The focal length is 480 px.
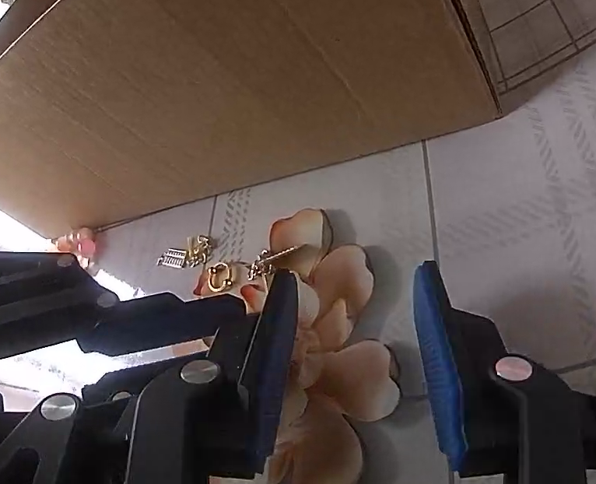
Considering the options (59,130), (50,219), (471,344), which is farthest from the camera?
(50,219)

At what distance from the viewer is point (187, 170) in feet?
0.639

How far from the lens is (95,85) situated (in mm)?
148

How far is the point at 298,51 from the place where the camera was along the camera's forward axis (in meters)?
0.128

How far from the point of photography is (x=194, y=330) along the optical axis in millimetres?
164

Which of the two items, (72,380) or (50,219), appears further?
(50,219)

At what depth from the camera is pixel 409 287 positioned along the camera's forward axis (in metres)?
0.142

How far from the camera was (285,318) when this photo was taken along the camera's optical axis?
0.105 m

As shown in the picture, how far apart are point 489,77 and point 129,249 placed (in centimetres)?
18.9

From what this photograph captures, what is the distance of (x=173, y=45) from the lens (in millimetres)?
129

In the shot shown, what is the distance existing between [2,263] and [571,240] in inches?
7.73

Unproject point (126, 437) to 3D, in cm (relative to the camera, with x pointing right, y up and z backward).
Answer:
(-3.0, -3.4, -7.4)

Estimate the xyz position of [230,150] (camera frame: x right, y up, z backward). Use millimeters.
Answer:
(-26, 34, -178)

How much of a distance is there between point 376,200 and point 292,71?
5.4 centimetres

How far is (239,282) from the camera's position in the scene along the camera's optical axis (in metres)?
0.184

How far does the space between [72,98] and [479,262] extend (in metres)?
0.149

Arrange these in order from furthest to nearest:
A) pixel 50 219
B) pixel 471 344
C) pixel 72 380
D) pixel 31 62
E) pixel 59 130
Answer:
pixel 50 219 > pixel 72 380 > pixel 59 130 > pixel 31 62 > pixel 471 344

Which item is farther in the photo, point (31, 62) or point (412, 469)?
point (31, 62)

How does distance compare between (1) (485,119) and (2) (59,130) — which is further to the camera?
(2) (59,130)

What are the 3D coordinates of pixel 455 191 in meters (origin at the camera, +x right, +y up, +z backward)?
(0.050, 0.016, -0.146)

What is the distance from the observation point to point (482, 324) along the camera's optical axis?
3.65 inches

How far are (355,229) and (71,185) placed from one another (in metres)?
0.147

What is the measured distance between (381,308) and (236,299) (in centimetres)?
5.2
